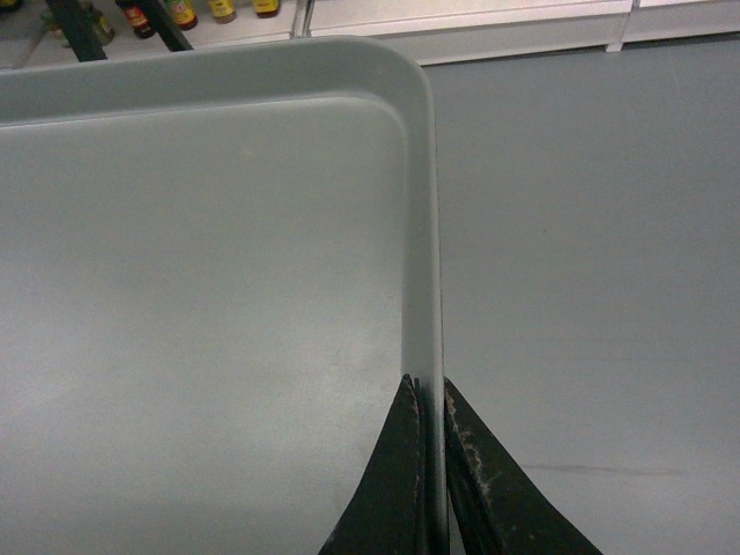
<question>If you measured from the camera, how much farther would the spot at pixel 288,239 be than the spot at pixel 385,426?</question>
<answer>4.4cm</answer>
<question>Quick sanity check: the spot at pixel 69,285 more than 30cm out from the camera?</question>
<answer>Nope</answer>
<question>i need the depth for the spot at pixel 53,251</question>
<answer>13.5cm</answer>
<question>How far back from the lens is the spot at pixel 174,163?</question>
<answer>14.6cm</answer>
<question>Would you say the spot at pixel 635,52 lies more than 310cm from where the camera is?</question>
<answer>Nope</answer>
